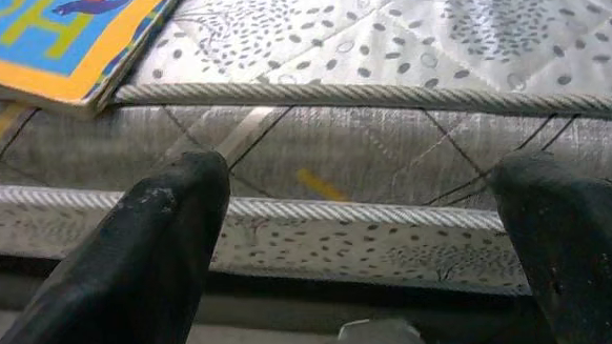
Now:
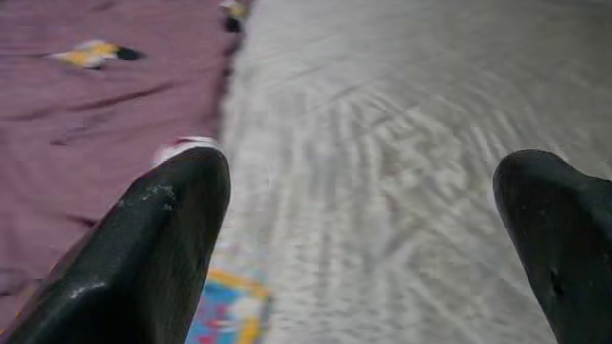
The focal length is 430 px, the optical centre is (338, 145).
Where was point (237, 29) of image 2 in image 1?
out of view
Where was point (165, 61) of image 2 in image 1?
out of view
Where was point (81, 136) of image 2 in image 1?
out of view
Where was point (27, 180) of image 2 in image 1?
out of view
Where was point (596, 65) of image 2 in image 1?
out of view
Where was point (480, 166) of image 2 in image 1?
out of view
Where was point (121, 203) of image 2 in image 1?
on the gripper
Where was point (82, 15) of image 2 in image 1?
out of view
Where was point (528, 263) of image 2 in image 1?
on the gripper
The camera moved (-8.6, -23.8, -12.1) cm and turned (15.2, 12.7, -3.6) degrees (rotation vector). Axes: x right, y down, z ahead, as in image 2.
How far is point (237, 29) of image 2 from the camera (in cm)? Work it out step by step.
Match in image 1: out of view, so can't triangulate
Depth ≈ 88.4 cm
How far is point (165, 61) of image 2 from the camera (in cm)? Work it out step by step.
Match in image 1: out of view, so can't triangulate
Depth ≈ 74.5 cm
